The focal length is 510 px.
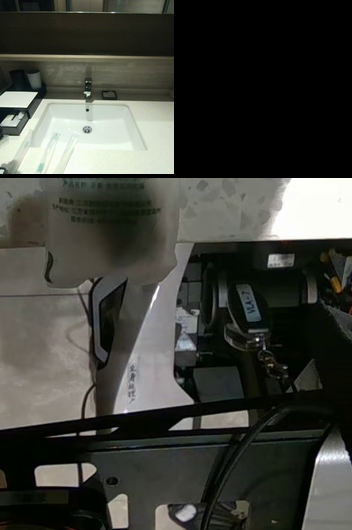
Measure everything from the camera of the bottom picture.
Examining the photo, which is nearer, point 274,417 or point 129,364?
point 274,417

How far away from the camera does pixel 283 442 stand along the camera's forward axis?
283 mm

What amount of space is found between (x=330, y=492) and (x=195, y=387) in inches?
25.38

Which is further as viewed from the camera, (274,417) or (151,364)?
(151,364)

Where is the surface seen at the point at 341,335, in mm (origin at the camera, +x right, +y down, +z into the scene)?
(40, -5, 134)

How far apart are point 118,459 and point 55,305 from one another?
807 mm

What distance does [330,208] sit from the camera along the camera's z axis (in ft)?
0.493

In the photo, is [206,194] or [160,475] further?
[160,475]

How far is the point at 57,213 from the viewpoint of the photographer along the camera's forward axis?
0.126 meters

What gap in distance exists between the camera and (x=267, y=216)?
0.487 feet

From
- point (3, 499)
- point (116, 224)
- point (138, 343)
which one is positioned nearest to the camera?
point (116, 224)

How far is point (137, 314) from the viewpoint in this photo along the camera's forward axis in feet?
2.675

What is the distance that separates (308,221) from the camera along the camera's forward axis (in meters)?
0.151

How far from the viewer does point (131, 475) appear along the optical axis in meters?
0.280

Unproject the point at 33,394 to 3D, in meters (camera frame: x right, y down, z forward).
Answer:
(-0.329, 0.094, 1.157)

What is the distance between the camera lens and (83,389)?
1.162 m

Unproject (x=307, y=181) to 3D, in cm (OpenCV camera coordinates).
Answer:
(3.5, -4.6, 14.5)

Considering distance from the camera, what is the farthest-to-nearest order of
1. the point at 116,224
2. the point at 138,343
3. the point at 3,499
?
the point at 138,343
the point at 3,499
the point at 116,224

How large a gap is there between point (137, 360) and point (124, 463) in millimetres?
579

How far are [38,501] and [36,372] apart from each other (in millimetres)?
892

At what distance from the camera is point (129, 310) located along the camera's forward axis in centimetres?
83.6

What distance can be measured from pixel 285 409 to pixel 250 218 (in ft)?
0.505

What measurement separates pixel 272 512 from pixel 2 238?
0.232 metres
